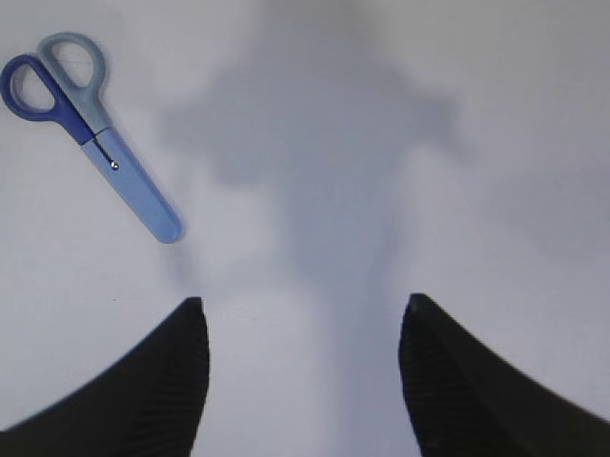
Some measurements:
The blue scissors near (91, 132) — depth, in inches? 9.8 inches.
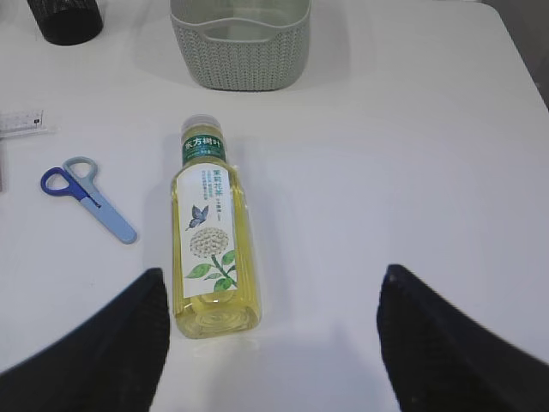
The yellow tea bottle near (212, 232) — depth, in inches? 12.4 inches.
